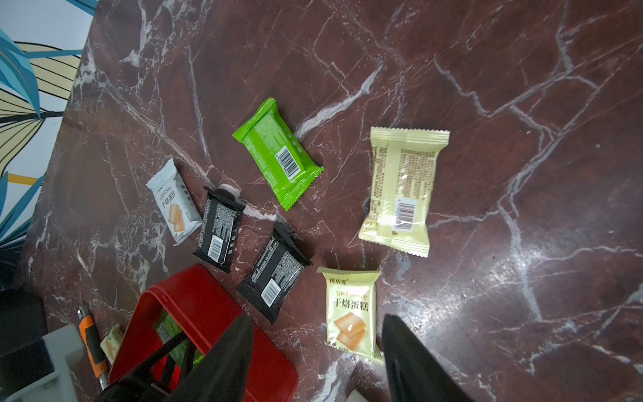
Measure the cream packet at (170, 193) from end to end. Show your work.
Real size ≈ 8.5 cm
Opposite edges: (159, 170), (191, 232)
Size in the image = √((191 − 159)² + (232 − 170)²) = 70 px
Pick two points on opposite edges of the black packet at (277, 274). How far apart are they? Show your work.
Real size ≈ 4.4 cm
Opposite edges: (256, 261), (293, 284)
Size in the image = √((293 − 256)² + (284 − 261)²) = 44 px
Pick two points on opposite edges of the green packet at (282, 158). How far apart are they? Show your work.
Real size ≈ 8.2 cm
Opposite edges: (252, 117), (305, 190)
Size in the image = √((305 − 252)² + (190 − 117)²) = 90 px
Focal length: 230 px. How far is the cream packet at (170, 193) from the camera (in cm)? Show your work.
Distance from the camera = focal length × real size ÷ size in the image = 230 × 8.5 ÷ 70 = 27.9 cm
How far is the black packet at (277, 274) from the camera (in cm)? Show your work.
Distance from the camera = focal length × real size ÷ size in the image = 230 × 4.4 ÷ 44 = 23.0 cm
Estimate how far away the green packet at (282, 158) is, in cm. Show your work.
Distance from the camera = focal length × real size ÷ size in the image = 230 × 8.2 ÷ 90 = 21.0 cm
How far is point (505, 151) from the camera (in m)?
0.156
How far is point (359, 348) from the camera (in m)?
0.200
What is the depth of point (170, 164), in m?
0.272
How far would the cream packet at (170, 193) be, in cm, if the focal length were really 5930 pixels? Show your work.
Distance from the camera = focal length × real size ÷ size in the image = 5930 × 8.5 ÷ 70 = 720.1 cm
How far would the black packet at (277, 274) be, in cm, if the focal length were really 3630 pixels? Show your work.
Distance from the camera = focal length × real size ÷ size in the image = 3630 × 4.4 ÷ 44 = 363.0 cm
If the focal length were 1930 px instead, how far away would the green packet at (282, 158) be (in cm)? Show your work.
Distance from the camera = focal length × real size ÷ size in the image = 1930 × 8.2 ÷ 90 = 175.8 cm
